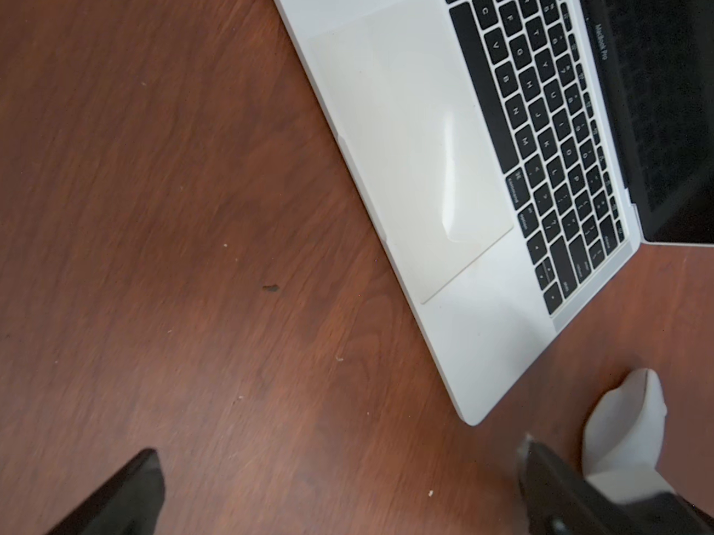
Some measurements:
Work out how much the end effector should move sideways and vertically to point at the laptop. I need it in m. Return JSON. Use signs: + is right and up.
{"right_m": 0.173, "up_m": 0.068}
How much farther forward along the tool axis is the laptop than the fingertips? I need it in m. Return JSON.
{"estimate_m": 0.220}
